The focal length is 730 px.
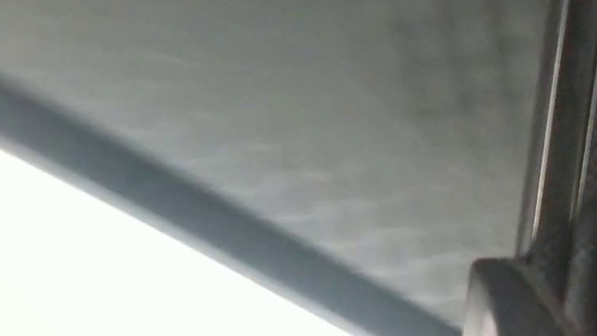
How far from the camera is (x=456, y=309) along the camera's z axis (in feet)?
0.721

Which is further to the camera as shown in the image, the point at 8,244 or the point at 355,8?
the point at 8,244

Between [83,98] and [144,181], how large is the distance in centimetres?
3.0

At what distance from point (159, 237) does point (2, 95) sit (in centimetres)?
6.2

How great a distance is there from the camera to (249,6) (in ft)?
0.613

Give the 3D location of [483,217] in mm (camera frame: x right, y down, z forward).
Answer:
(51, 14, 206)

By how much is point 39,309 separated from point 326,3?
140 millimetres

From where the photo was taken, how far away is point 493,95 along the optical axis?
0.624ft

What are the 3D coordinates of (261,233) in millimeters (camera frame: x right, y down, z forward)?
(-11, 20, 218)

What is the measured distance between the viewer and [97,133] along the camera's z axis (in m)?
0.209

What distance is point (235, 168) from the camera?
209 millimetres

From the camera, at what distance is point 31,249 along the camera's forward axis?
230 millimetres

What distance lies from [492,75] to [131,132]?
0.330ft

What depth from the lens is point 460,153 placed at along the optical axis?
199 millimetres

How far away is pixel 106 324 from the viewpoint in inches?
9.43

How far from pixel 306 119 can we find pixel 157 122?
0.140 ft

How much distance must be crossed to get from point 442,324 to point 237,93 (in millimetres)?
94

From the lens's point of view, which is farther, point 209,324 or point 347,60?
point 209,324

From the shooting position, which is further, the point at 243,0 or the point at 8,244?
the point at 8,244

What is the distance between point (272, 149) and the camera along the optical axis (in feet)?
0.673

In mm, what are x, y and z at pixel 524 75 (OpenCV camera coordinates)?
(57, -24, 187)
